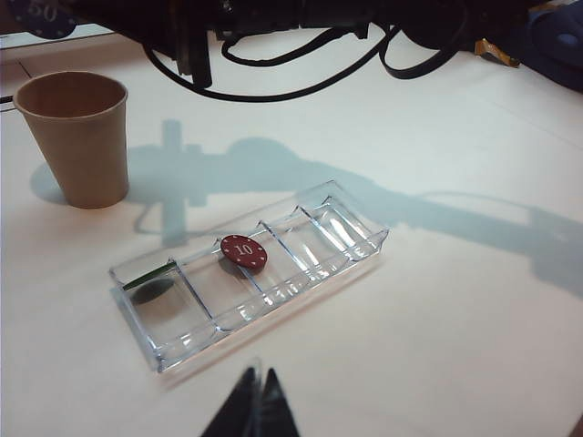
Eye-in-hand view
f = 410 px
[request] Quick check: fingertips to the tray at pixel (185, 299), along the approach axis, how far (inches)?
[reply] ~6.6 inches
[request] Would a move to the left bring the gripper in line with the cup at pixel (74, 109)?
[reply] yes
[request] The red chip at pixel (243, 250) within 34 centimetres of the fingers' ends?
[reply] yes
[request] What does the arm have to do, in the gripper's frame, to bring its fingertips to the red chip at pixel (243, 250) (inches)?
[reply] left 1.5 inches, down 4.0 inches, forward 8.3 inches
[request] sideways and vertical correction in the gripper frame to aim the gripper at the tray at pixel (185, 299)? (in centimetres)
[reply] left 7.4 centimetres, down 11.5 centimetres
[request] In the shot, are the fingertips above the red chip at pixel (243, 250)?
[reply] no
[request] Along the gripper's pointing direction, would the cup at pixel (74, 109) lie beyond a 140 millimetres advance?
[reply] yes
